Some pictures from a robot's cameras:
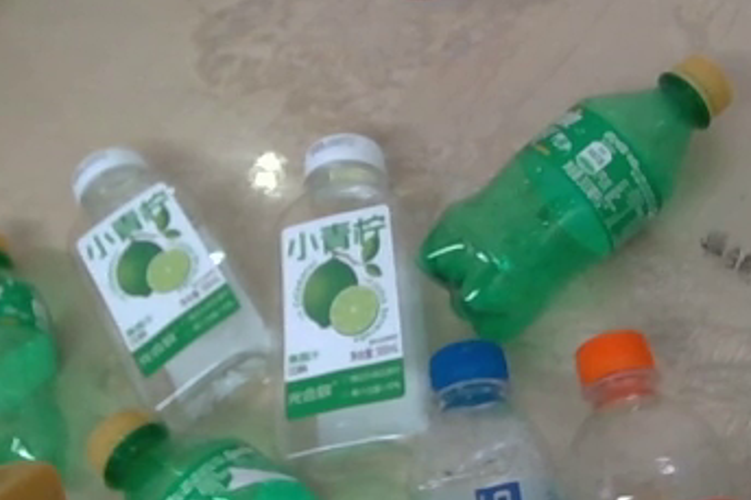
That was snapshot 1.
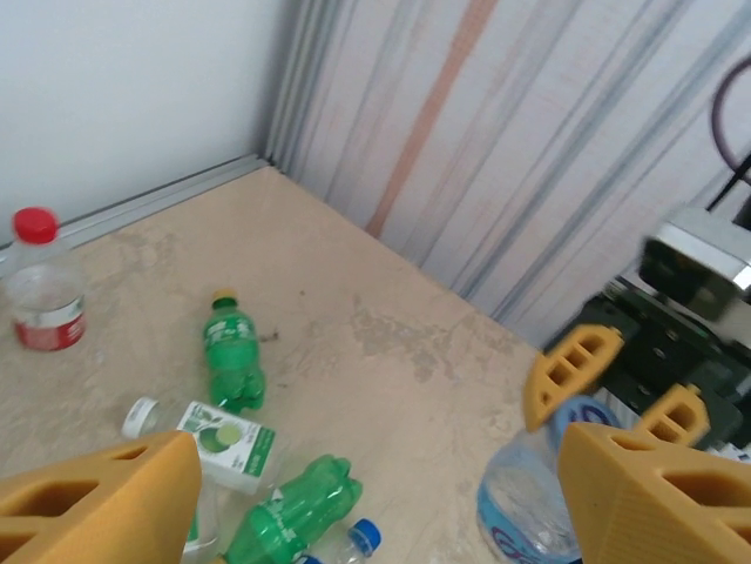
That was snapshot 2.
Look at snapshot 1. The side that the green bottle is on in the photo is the right.
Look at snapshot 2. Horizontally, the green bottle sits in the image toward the left.
